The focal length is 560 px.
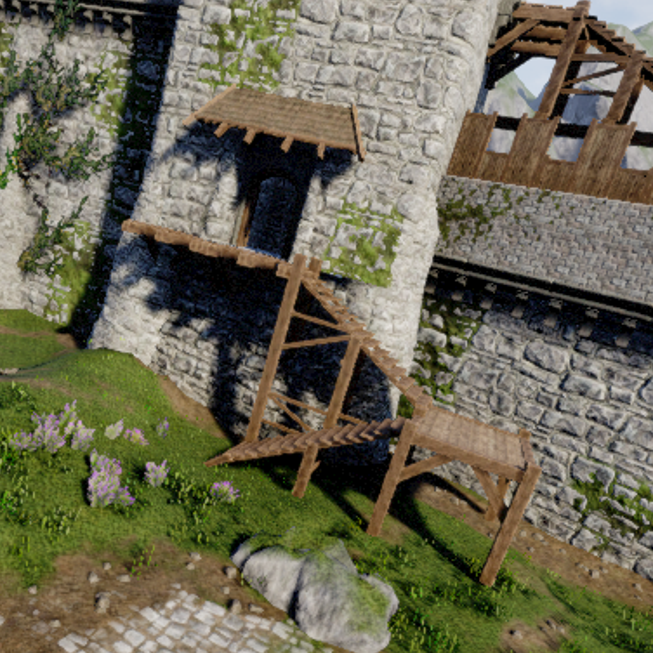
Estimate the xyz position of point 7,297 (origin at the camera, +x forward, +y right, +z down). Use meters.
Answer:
(25.33, -15.40, -1.37)

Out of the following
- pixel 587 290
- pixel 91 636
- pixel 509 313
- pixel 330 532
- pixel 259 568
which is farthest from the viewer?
pixel 509 313

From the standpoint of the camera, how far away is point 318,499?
15.6 metres

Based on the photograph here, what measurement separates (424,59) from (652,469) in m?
13.6

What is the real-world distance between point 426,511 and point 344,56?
14.1 meters

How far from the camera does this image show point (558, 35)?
21145 mm

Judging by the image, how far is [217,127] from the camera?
19.6 m

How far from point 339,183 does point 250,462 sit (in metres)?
9.32

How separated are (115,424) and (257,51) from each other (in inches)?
505

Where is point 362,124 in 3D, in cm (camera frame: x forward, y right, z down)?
(1833, 93, -608)

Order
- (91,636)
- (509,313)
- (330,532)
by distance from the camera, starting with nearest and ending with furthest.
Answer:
(91,636) < (330,532) < (509,313)

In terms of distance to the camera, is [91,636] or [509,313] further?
[509,313]

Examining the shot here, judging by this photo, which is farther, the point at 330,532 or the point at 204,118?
the point at 204,118

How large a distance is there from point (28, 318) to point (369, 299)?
16838 millimetres

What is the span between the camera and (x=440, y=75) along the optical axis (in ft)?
58.0

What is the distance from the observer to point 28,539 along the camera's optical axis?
9.54 m

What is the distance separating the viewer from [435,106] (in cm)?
1776

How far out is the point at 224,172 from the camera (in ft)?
63.5

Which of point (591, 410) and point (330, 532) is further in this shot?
point (591, 410)

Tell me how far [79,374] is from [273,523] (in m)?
8.18

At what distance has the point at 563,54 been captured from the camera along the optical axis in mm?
19825

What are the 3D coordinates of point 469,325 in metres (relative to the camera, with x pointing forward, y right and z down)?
(19.81, 4.70, 0.11)

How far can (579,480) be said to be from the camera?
17893 mm
